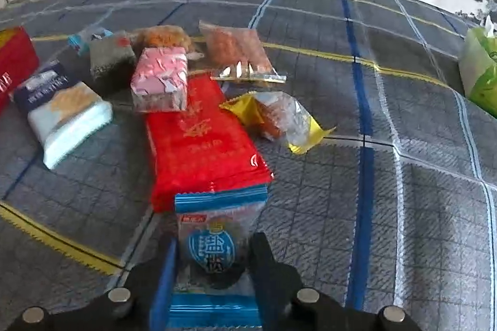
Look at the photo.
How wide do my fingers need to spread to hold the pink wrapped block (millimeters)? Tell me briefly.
33 mm, roughly.
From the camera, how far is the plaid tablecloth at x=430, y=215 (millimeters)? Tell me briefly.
Looks like 126 mm.
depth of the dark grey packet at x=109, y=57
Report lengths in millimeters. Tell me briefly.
Maybe 205 mm.
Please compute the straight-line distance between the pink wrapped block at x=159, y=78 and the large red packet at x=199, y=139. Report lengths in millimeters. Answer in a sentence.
I'd say 44 mm.
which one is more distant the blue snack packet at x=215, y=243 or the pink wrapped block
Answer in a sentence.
The pink wrapped block is farther.
